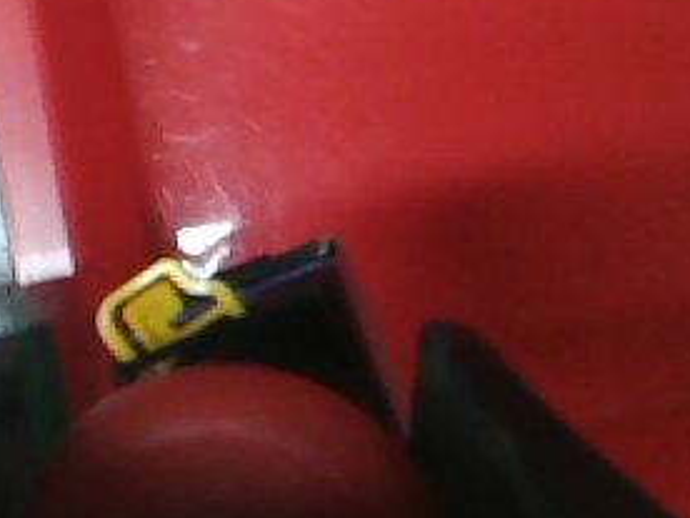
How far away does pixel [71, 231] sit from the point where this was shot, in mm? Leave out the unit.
225
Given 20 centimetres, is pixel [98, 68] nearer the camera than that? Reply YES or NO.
NO
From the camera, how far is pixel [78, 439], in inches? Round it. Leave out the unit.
4
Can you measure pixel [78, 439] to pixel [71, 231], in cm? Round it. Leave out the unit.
13
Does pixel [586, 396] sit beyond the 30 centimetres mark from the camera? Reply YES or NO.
NO
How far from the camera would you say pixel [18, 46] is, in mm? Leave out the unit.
225
